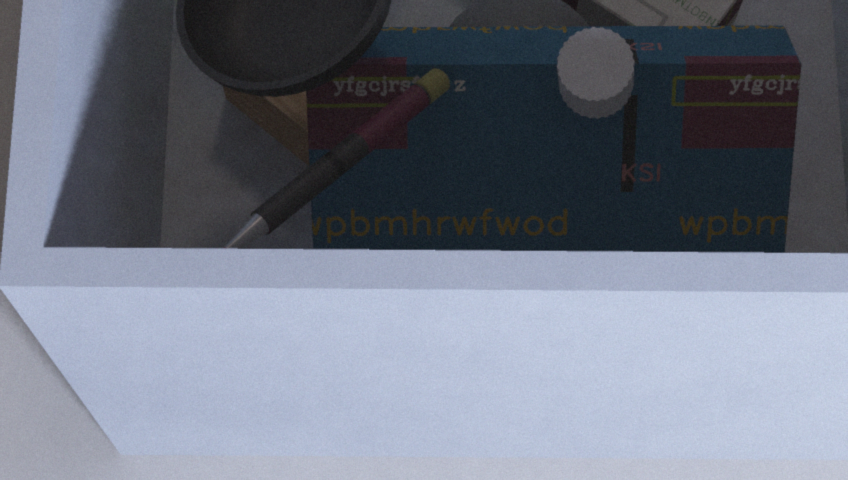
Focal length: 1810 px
Judge whether the box at (557, 161) lies more than 300 millimeters away from the camera. -> yes
How far is the point at (426, 43) from where the picture was taken? -> About 660 millimeters from the camera.
The pen at (341, 158) — depth? -> It's 610 millimeters away.
Compare the depth of the point at (318, 97) and the point at (31, 236); which is closer to the camera? -> That would be the point at (31, 236).
Kindly provide the distance between the pen at (341, 158) and the cap at (595, 72). -> Roughly 91 millimeters.
How distant is the point at (465, 58) from the box at (557, 161)? -> 51 millimeters or so.
